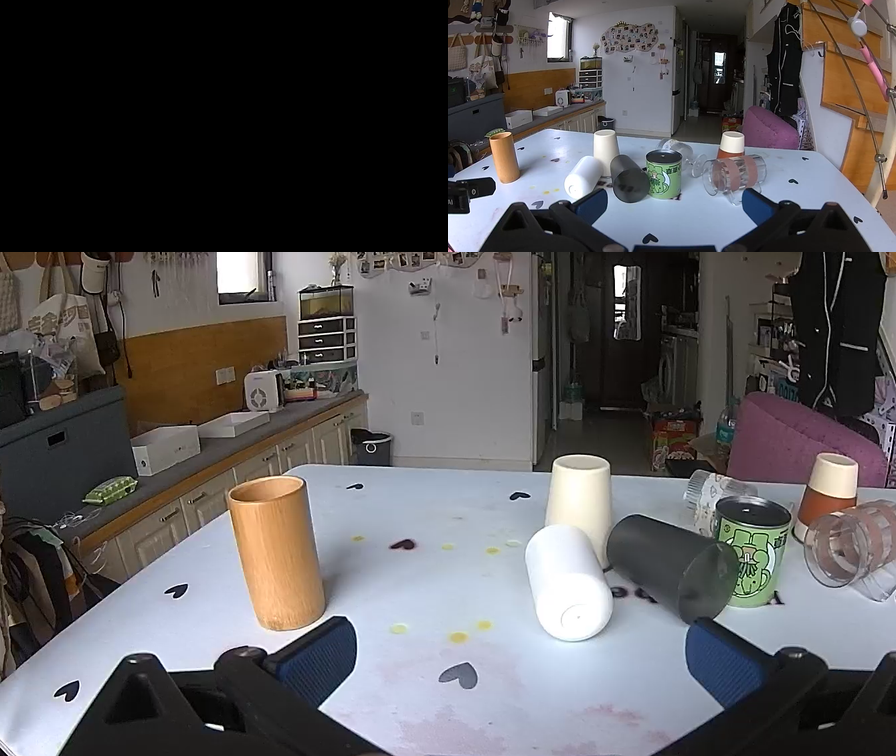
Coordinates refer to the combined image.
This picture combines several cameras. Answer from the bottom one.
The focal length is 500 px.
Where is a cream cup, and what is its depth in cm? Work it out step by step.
Location: (581, 498)
Edges: (547, 503), (611, 512)
Size in pixels = sqrt((611 - 547)^2 + (512 - 503)^2) = 65 px
True size: about 6.3 cm
Depth = focal length * true size / size in pixels = 500 * 6.3 / 65 = 48.5 cm
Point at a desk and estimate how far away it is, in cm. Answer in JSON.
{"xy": [455, 686], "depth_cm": 33.3}
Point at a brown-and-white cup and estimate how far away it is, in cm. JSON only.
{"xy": [830, 492], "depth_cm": 48.5}
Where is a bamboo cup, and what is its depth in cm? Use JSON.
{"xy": [275, 551], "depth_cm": 35.8}
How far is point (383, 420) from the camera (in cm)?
305.0
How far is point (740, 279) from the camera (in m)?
2.331
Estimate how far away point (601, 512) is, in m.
0.467
